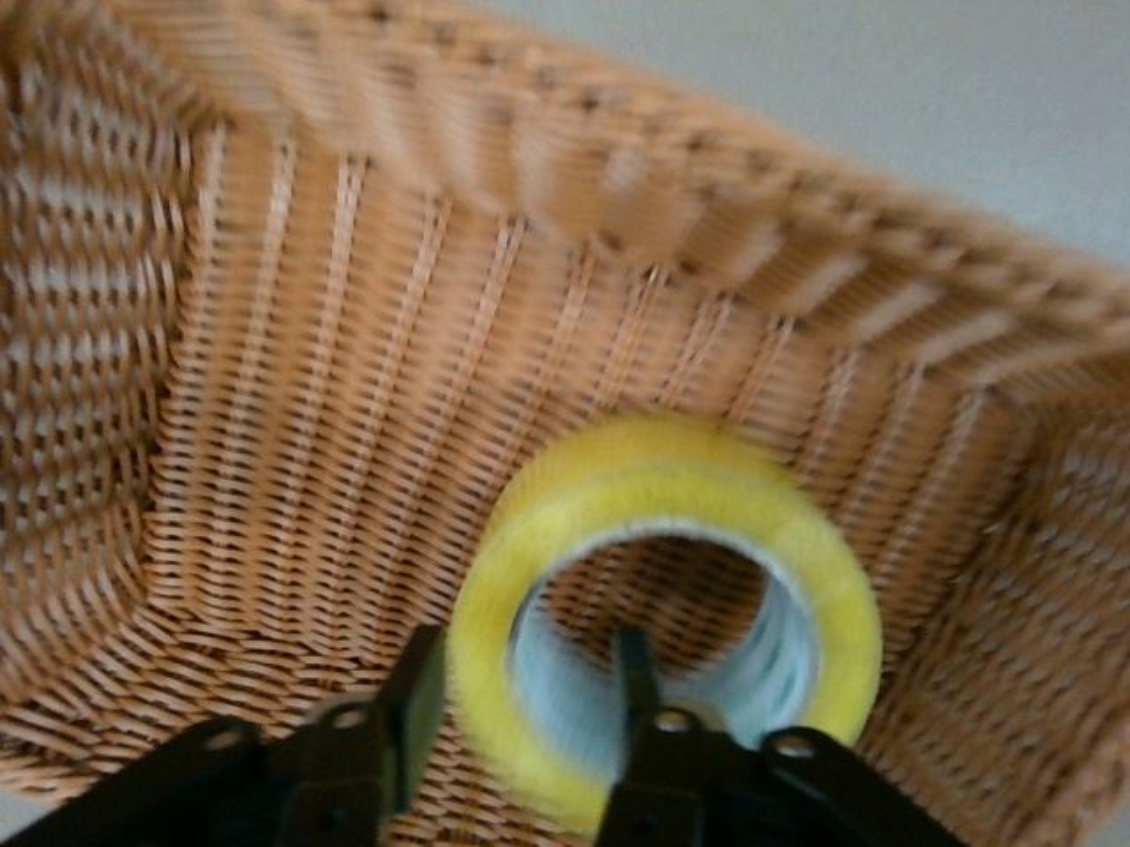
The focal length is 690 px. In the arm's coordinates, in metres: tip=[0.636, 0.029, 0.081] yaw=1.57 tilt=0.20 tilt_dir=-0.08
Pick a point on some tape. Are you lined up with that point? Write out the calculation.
Tape: at (625, 477)
Spot straight below the gripper: (544, 545)
Error right in the picture ≈ 0.024 m
Error up in the picture ≈ 0.048 m
Picture right, in the arm's axes = (cos(yaw), sin(yaw)) = (cos(1.57), sin(1.57)) = (0.001, 1.000)
Picture up, in the arm's axes = (-sin(yaw), cos(yaw)) = (-1.000, 0.001)
Move = error right × picture right + error up × picture up = 0.024 × (0.001, 1.000) + 0.048 × (-1.000, 0.001) = (-0.048, 0.024) m
Goal = tip + move = (0.636, 0.029) + (-0.048, 0.024) = (0.588, 0.053) m
Length of the move = √((-0.048)² + 0.024²) = 0.054 m
Lined up (within 0.02 m)? 0.054 ≥ 0.02, so no
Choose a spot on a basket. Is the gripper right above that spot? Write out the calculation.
Basket: at (339, 254)
Spot straight below the gripper: (544, 545)
Error right in the picture ≈ -0.060 m
Error up in the picture ≈ 0.099 m
Picture right, in the arm's axes = (cos(yaw), sin(yaw)) = (cos(1.57), sin(1.57)) = (0.001, 1.000)
Picture up, in the arm's axes = (-sin(yaw), cos(yaw)) = (-1.000, 0.001)
Move = error right × picture right + error up × picture up = -0.060 × (0.001, 1.000) + 0.099 × (-1.000, 0.001) = (-0.099, -0.060) m
Goal = tip + move = (0.636, 0.029) + (-0.099, -0.060) = (0.537, -0.031) m
Length of the move = √((-0.099)² + (-0.060)²) = 0.116 m
Lined up (within 0.02 m)? 0.116 ≥ 0.02, so no
